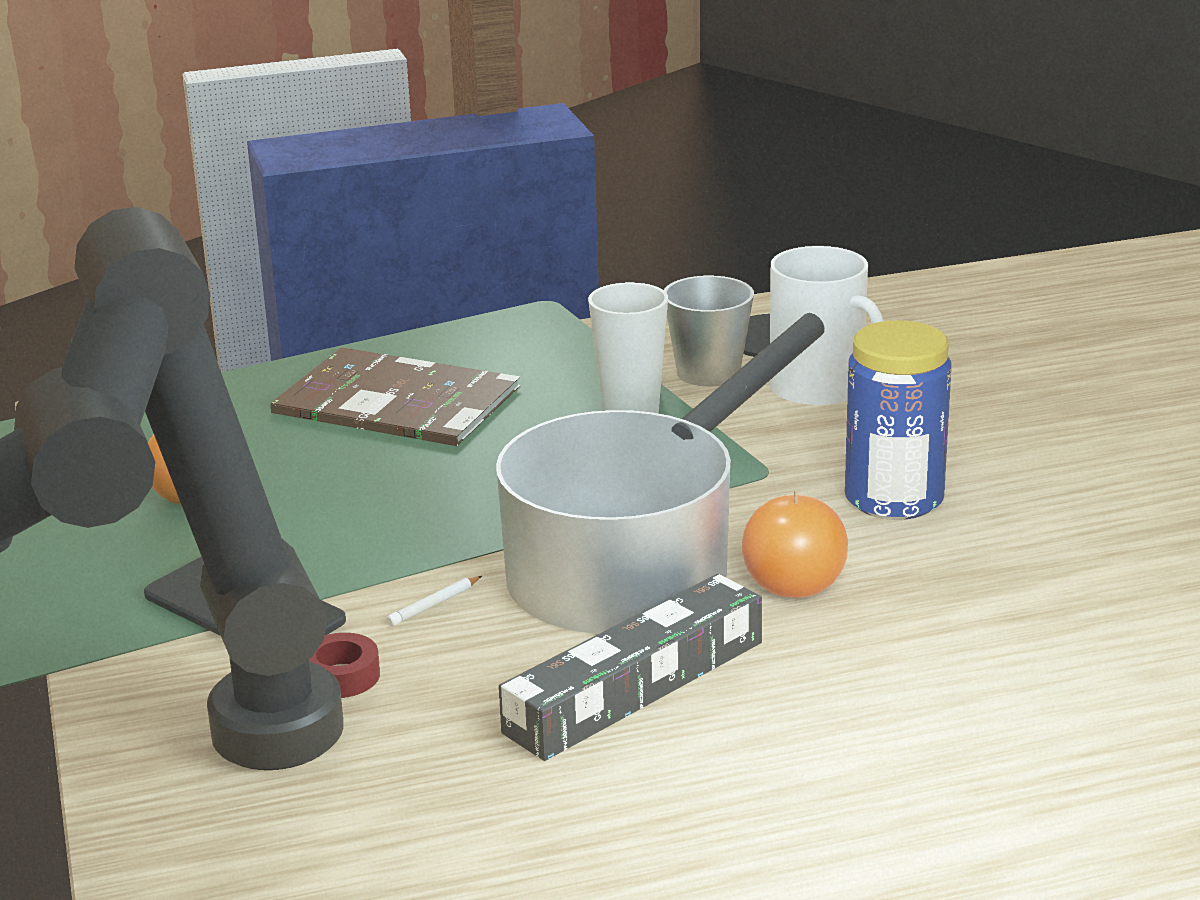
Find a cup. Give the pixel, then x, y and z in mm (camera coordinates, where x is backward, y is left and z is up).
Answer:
[629,344], at (-1727, -24, 87)

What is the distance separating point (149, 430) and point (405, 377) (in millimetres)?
227

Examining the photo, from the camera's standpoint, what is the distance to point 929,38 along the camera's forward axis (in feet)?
17.446

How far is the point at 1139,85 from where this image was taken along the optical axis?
16.207 feet

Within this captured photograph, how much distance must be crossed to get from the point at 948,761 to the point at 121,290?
0.596m

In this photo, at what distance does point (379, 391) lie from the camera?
1.831 metres

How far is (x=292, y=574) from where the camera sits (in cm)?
131.9

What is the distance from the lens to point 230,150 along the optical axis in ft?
11.354

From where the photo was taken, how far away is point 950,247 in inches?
182.04

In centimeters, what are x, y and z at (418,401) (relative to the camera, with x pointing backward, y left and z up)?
(-181.1, 15.7, 4.2)

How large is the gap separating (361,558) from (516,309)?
47.8cm

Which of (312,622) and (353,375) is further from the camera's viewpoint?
(353,375)

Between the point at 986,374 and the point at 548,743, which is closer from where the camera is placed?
the point at 548,743

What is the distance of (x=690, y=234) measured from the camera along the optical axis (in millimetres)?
4735

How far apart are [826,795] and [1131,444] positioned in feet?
1.815

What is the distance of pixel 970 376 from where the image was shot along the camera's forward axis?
1.850 metres

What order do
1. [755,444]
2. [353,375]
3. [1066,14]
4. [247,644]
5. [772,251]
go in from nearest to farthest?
1. [247,644]
2. [755,444]
3. [353,375]
4. [772,251]
5. [1066,14]

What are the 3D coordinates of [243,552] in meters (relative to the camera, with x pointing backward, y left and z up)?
(-1.294, 0.221, -0.063)
